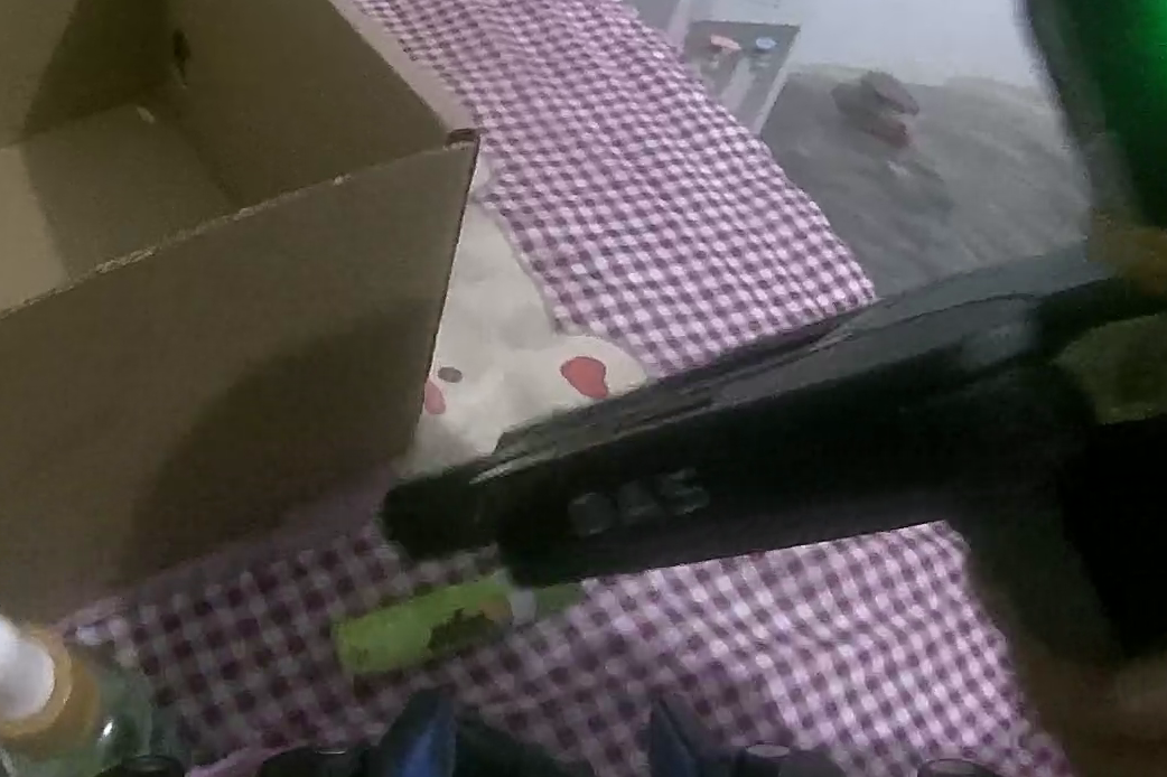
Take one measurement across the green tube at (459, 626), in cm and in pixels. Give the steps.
Physical size ≈ 1.6 cm
Endpoints: (444, 583), (468, 650)
Apparent size = √((468 - 444)² + (650 - 583)²) = 71 px
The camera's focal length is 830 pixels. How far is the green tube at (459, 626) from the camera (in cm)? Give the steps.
Distance = focal length · physical size / apparent size = 830 · 1.6 / 71 = 18.7 cm
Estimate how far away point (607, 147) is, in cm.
30.2
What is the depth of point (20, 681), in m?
0.089
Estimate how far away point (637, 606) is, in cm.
19.9
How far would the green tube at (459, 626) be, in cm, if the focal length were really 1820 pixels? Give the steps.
Distance = focal length · physical size / apparent size = 1820 · 1.6 / 71 = 41.0 cm
